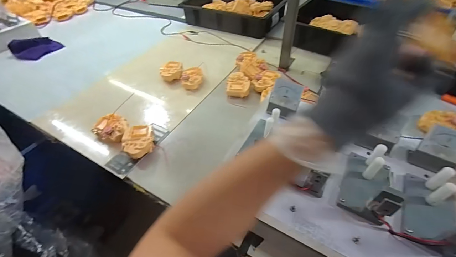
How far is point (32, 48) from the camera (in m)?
0.941
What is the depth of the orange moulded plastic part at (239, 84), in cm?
69.9
